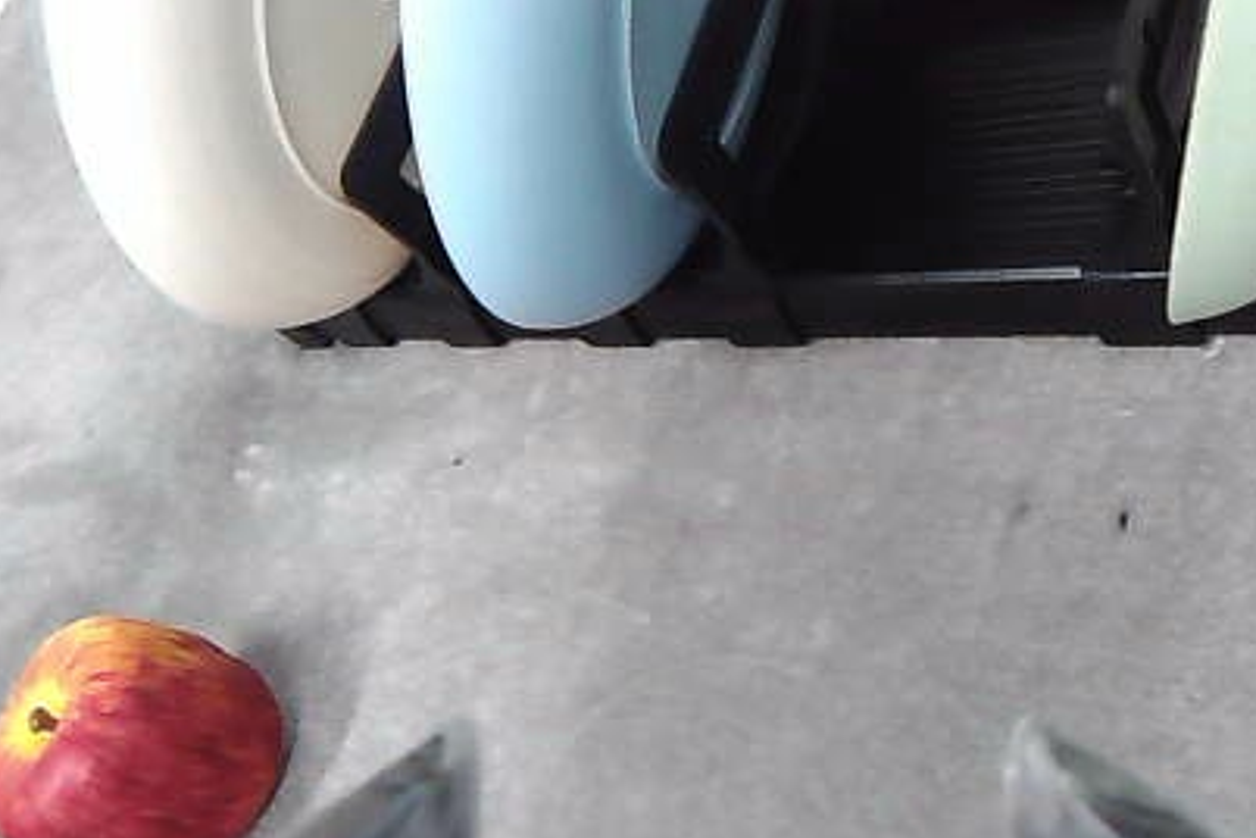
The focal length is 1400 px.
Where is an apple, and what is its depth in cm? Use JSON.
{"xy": [126, 745], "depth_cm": 36.9}
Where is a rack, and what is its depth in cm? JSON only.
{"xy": [976, 154], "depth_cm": 37.0}
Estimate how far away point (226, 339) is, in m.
0.54
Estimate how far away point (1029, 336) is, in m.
0.34
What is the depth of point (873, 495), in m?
0.34
